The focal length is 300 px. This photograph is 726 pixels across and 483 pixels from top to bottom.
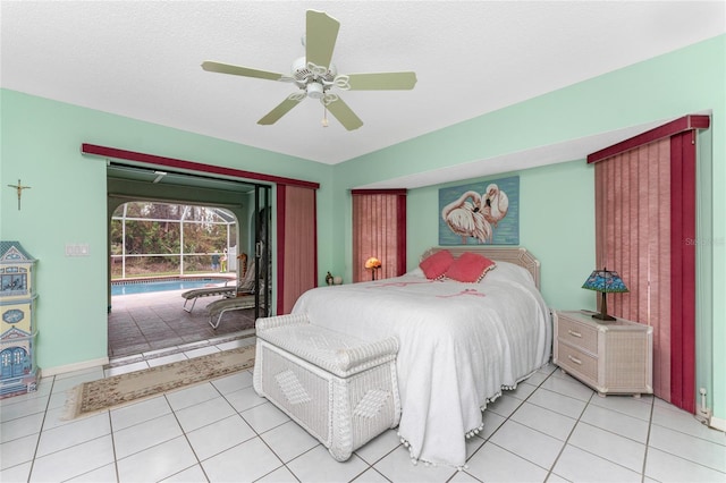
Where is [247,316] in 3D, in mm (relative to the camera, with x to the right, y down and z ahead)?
(-2089, 1368, 5484)

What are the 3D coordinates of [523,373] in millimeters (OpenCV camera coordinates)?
(1450, 1194, 2730)

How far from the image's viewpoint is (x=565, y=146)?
2.83 meters

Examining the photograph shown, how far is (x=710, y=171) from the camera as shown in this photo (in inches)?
84.0

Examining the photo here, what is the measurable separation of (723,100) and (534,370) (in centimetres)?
249

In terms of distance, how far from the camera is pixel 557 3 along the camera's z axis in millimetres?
1784

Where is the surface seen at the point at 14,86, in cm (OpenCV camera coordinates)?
(-312, -139, 271)

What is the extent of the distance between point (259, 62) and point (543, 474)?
3.27 metres

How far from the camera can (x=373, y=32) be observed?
1993 millimetres

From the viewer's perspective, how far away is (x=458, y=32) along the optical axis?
2012 mm

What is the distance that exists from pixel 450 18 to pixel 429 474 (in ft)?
8.87

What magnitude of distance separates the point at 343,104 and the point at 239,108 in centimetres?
157

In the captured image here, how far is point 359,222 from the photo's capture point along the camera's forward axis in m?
5.13

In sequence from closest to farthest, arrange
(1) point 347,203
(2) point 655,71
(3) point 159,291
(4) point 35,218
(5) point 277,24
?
(5) point 277,24 → (2) point 655,71 → (4) point 35,218 → (1) point 347,203 → (3) point 159,291

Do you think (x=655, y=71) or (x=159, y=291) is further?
(x=159, y=291)

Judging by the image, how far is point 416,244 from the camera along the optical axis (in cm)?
485

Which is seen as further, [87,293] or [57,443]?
[87,293]

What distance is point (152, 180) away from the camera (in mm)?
6645

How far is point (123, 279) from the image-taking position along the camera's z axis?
10.7m

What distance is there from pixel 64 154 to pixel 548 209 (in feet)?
16.9

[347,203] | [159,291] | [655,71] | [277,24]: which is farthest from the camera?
[159,291]

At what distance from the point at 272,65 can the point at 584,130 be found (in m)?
2.64

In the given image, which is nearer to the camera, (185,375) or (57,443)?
(57,443)
